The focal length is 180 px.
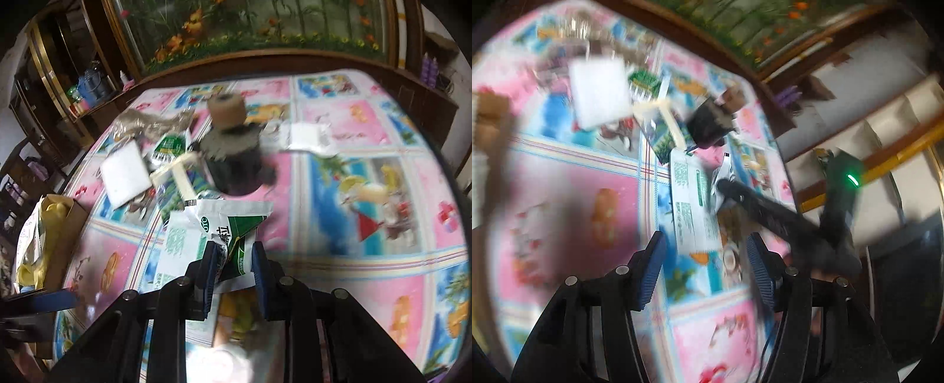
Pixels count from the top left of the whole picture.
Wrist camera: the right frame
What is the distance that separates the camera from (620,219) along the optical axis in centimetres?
14.7

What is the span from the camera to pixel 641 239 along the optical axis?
153 mm

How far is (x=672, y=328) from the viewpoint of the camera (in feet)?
0.428

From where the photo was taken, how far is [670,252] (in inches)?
6.58

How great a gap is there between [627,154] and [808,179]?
1.435m

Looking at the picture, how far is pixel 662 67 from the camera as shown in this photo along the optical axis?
294 millimetres

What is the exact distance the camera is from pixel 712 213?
9.01 inches

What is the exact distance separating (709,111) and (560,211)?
0.668 ft

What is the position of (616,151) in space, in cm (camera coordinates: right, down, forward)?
(-9.2, -4.3, 16.8)

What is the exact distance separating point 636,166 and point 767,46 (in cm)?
143.3

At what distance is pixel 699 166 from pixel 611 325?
8.66 inches

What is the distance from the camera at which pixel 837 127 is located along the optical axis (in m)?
1.217

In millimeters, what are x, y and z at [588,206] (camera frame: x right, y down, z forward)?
(-98, 11, 130)

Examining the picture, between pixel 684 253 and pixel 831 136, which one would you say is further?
pixel 831 136

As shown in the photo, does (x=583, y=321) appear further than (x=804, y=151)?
No

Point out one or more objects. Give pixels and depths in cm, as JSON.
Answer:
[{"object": "white-and-green sachet", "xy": [692, 206], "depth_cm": 21.0}, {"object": "colourful patterned tablecloth", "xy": [569, 183], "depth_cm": 12.4}, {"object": "white foam square", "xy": [599, 91], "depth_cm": 14.0}]

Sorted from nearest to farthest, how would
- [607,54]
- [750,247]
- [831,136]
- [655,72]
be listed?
[750,247] < [607,54] < [655,72] < [831,136]

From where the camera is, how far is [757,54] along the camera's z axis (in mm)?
1032
